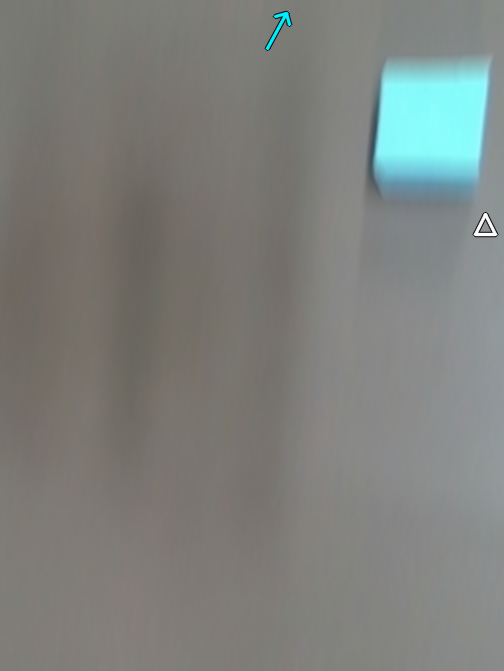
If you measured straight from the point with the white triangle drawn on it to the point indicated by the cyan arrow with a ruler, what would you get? Best guess: 20.5 cm.
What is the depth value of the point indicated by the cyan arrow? 55.6 cm from the camera.
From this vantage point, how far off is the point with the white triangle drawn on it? The point with the white triangle drawn on it sits about 52.1 cm away.
